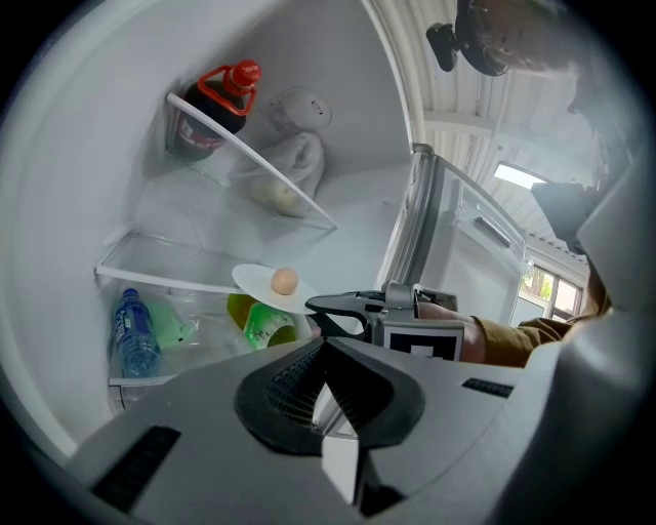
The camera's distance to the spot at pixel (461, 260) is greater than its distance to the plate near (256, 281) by 2.5 in.
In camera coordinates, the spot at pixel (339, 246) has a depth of 15.5 in.
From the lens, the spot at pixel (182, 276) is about 13.7 in away.
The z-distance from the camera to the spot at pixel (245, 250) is 19.6 in.
